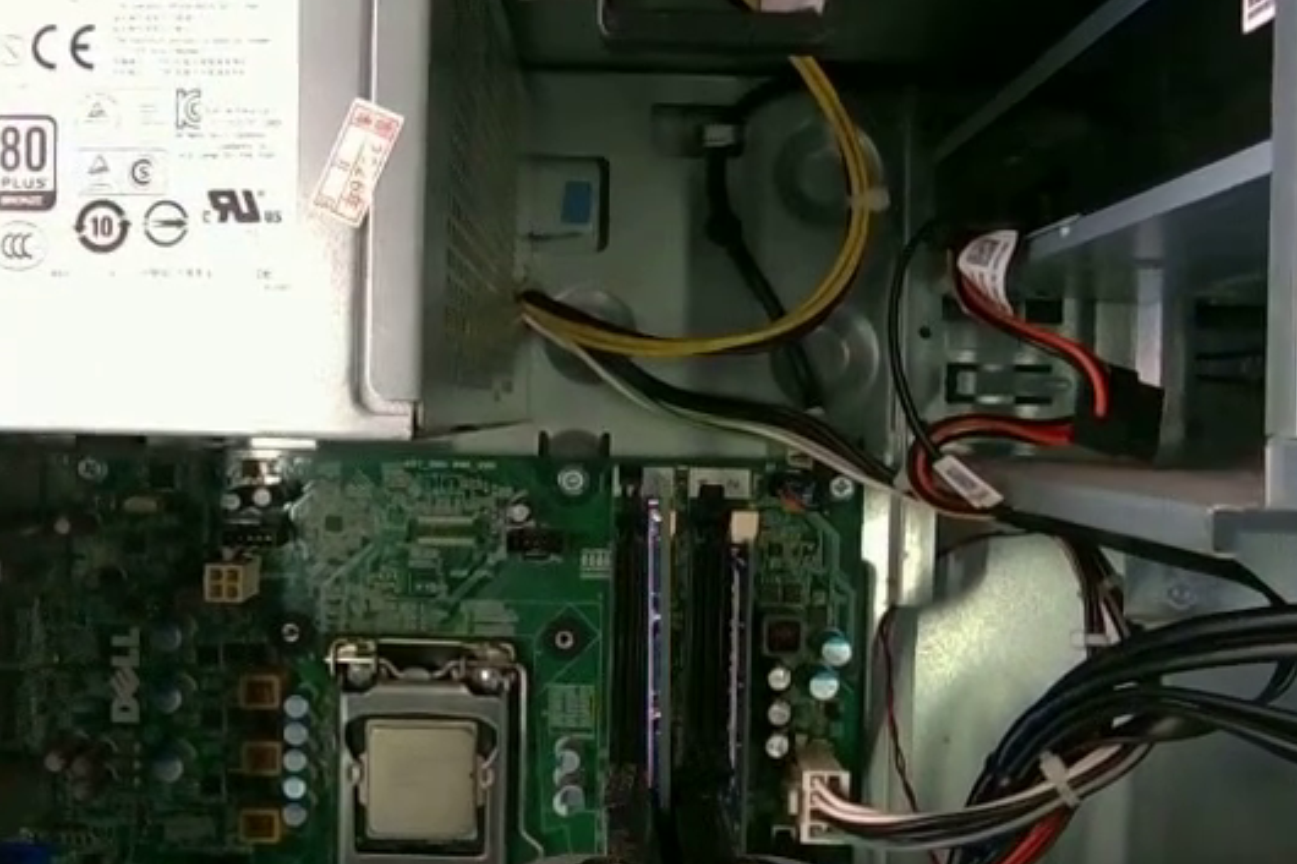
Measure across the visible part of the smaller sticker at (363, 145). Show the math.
Physical span ≈ 1.5 cm
Edges: (336, 216), (379, 107)
Apparent span = √((379 − 336)² + (216 − 107)²) = 117 px
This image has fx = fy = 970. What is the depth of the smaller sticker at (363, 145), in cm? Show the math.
Distance from the camera = focal length × physical span ÷ apparent span = 970 × 1.5 ÷ 117 = 12.4 cm
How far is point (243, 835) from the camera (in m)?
0.263
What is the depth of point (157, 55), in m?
0.122
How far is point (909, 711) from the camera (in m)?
0.275
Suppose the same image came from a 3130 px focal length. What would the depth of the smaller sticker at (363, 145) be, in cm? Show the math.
Distance from the camera = focal length × physical span ÷ apparent span = 3130 × 1.5 ÷ 117 = 40.1 cm
